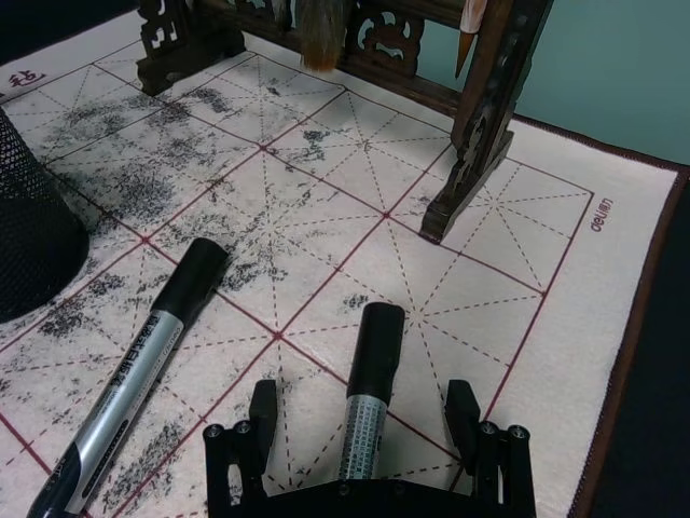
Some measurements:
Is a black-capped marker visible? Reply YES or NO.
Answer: YES
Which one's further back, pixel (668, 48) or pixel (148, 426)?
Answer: pixel (668, 48)
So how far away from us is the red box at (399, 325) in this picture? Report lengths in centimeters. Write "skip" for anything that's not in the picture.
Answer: skip
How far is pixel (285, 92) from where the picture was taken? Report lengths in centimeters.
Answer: approximately 33.4 cm
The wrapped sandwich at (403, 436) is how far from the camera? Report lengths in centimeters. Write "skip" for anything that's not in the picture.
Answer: skip
